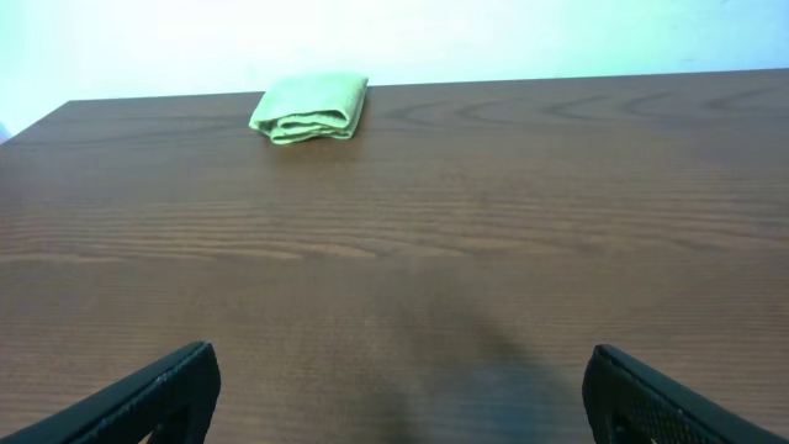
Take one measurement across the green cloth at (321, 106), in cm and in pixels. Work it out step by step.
Physical size ≈ 12.7 cm
Opposite edges: (253, 112), (361, 104)
Size in the image = √((361 - 253)² + (112 - 104)²) = 108 px
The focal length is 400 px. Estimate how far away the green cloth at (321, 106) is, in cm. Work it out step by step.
Distance from the camera = focal length · physical size / size in the image = 400 · 12.7 / 108 = 47.0 cm
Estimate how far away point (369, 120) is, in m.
0.512
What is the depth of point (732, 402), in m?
0.224
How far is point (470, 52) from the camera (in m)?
0.580
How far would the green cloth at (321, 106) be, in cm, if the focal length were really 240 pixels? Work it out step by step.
Distance from the camera = focal length · physical size / size in the image = 240 · 12.7 / 108 = 28.2 cm
